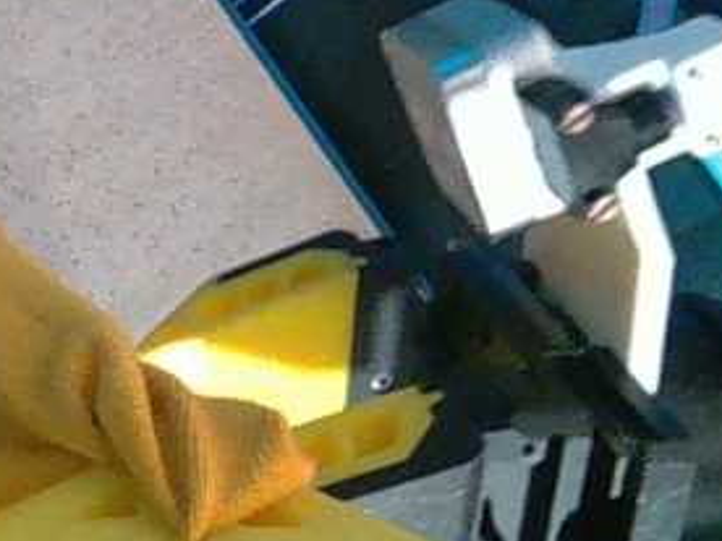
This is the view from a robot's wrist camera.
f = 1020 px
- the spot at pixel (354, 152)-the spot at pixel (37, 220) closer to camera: The spot at pixel (37, 220)
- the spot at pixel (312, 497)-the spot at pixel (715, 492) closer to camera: The spot at pixel (312, 497)
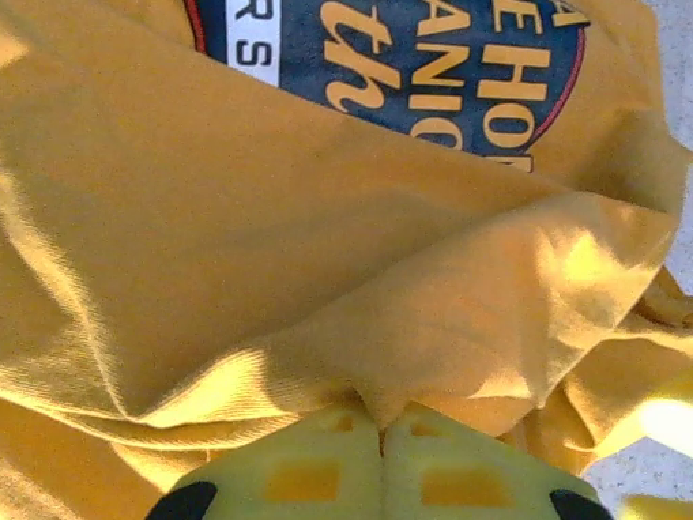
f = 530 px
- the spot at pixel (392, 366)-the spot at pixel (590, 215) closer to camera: The spot at pixel (392, 366)
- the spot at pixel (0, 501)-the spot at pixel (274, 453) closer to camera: The spot at pixel (274, 453)
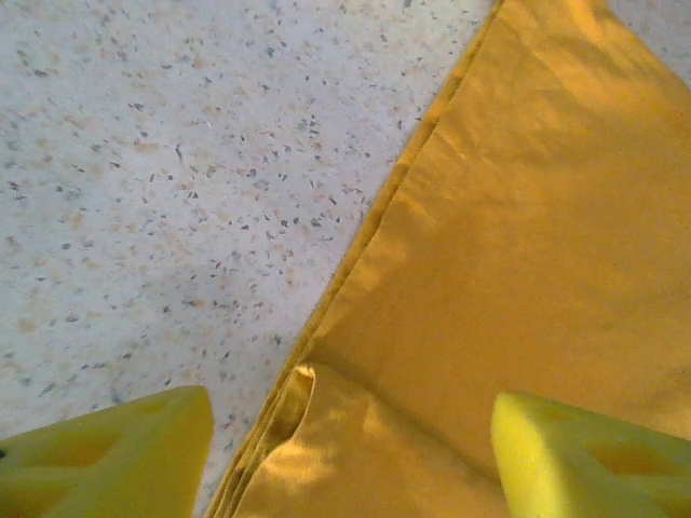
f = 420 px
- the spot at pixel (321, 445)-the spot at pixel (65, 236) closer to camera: The spot at pixel (65, 236)
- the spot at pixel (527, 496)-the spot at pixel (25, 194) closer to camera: The spot at pixel (527, 496)
